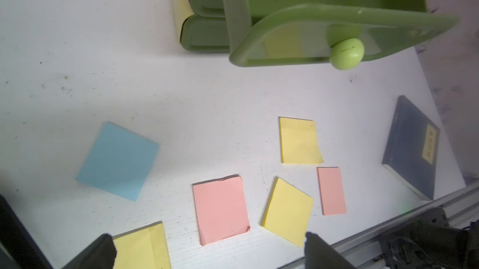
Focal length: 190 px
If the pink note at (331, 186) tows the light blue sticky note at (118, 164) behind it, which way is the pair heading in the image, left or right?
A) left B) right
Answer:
B
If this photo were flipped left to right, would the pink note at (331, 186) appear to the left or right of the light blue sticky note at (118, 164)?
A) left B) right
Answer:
A
